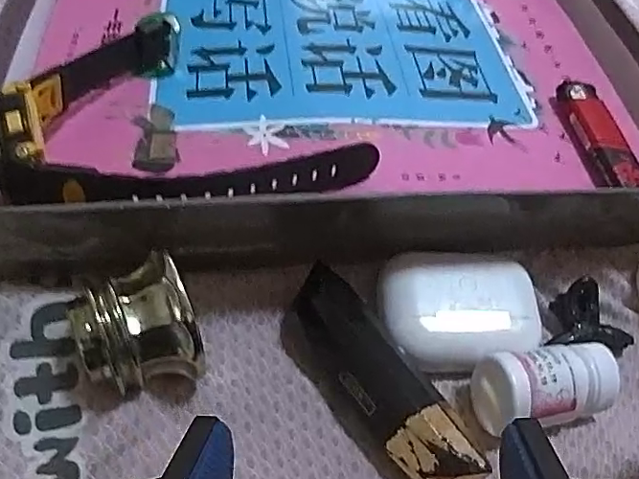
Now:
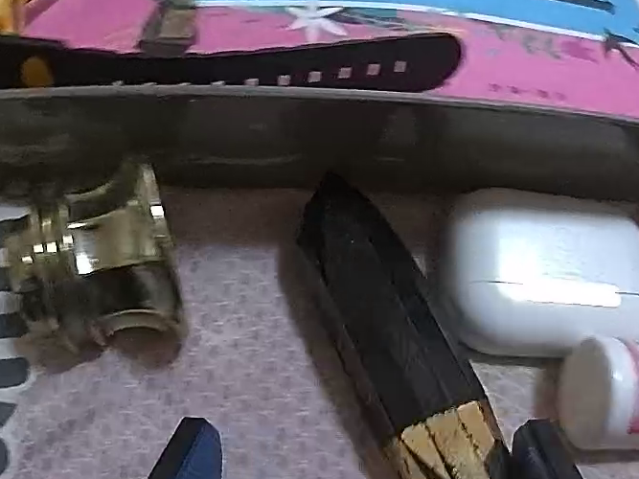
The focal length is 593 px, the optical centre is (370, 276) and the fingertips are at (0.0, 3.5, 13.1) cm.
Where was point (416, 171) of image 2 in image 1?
[354, 245]
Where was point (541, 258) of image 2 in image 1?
[450, 299]
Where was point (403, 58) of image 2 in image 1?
[335, 164]
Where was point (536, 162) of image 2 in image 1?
[442, 229]
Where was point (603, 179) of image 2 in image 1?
[496, 235]
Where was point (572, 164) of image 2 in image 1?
[470, 227]
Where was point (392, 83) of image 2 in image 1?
[328, 184]
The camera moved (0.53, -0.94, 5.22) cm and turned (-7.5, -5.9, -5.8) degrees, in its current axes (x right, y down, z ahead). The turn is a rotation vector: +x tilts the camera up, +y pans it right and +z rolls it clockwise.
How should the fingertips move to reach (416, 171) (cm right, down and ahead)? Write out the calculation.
Same point in image 1: (354, 245)
Lens distortion: small
With the camera's turn undone = (354, 245) rotated by (7.5, 5.9, 5.8) degrees = (423, 168)
Shift in x = 423 - 416 = 7 px, too small to triangulate
Estimated depth ≈ 13.8 cm
Right of the camera = (x - centre x) * depth / focal length = (416 - 370) * 13.8 / 593 = 1.1 cm
Down from the camera = (y - centre y) * depth / focal length = (171 - 276) * 13.8 / 593 = -2.4 cm
Offset = (right, down, depth) - fingertips = (1.1, -2.4, 13.8) - (0.0, 3.5, 13.1) = (1.1, -5.9, 0.7) cm
Would closing now pinch that exact spot? no
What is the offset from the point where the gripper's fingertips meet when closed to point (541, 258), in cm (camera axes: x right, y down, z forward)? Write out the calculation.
Same point in image 1: (450, 299)
Lens distortion: too large to triangulate
Estimated depth ≈ 13.7 cm
Right of the camera ≈ 4.1 cm
Down from the camera ≈ -0.4 cm
Offset = (right, down, depth) - fingertips = (4.1, -0.4, 13.7) - (0.0, 3.5, 13.1) = (4.1, -3.9, 0.6) cm
Would closing now pinch that exact spot? no
